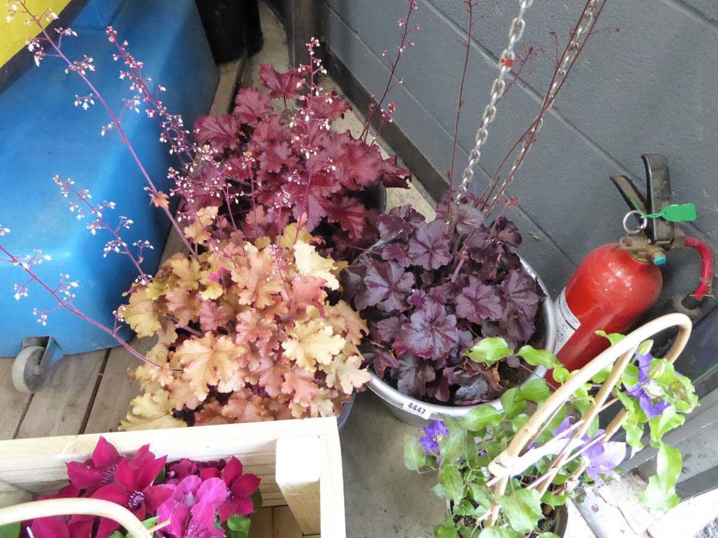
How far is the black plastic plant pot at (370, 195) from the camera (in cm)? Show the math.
Edge pixels: (357, 195), (387, 195)
True size ≈ 8.2 cm
Size in pixels = 387 − 357 = 30 px
Focal length ≈ 470 px
Distance from the camera = focal length × true size ÷ size in pixels = 470 × 8.2 ÷ 30 = 128.5 cm
